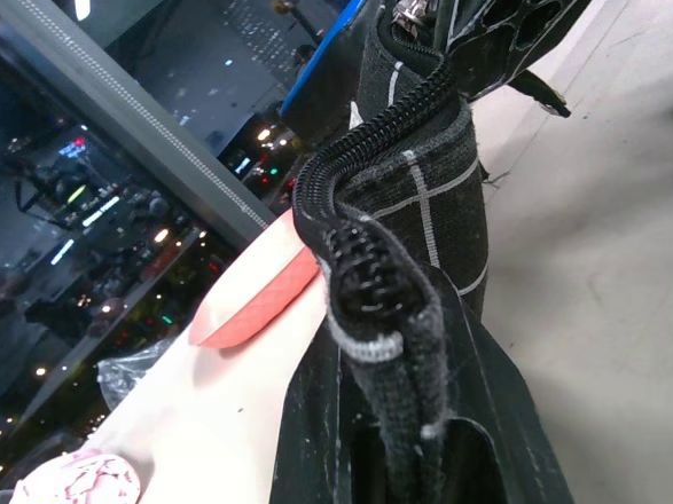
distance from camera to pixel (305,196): 8.1 centimeters.
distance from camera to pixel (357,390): 6.2 centimeters.
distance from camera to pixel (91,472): 26.8 centimeters.
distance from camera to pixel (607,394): 11.5 centimeters.
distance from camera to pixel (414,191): 9.3 centimeters.
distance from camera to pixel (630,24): 26.3 centimeters.
